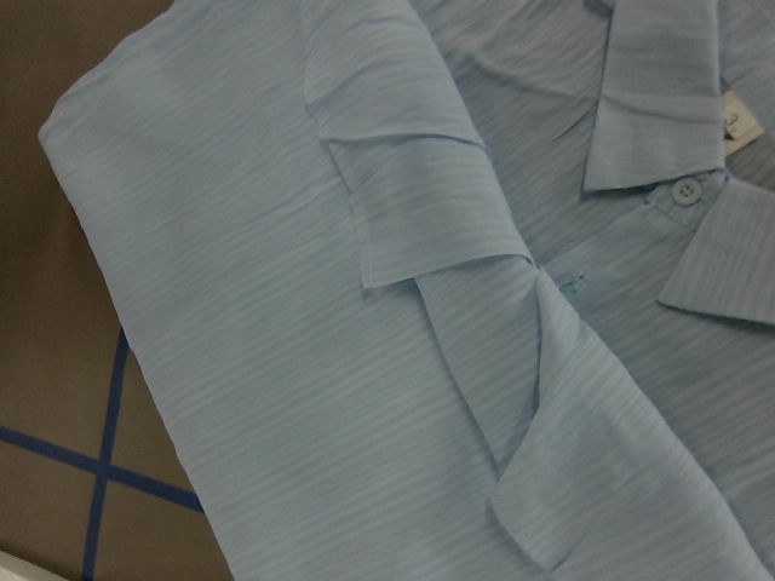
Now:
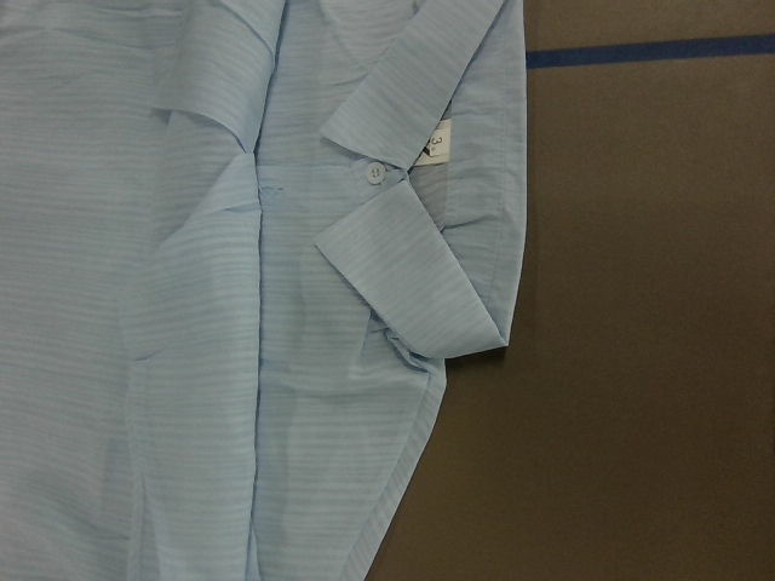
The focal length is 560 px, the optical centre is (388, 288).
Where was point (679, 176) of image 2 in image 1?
out of view
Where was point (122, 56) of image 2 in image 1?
out of view
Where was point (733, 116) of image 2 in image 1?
out of view
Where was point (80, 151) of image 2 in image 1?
out of view
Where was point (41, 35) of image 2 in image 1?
out of view
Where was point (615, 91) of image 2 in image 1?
out of view
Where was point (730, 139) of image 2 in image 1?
out of view
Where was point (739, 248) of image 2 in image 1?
out of view
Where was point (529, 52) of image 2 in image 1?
out of view
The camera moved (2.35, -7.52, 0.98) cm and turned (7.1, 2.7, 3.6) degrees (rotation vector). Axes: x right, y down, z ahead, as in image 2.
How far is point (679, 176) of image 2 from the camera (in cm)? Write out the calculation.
In image 1: out of view, so can't triangulate
Estimated depth: about 27.2 cm
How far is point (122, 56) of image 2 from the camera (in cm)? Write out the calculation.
In image 1: out of view, so can't triangulate
Estimated depth: about 37.6 cm
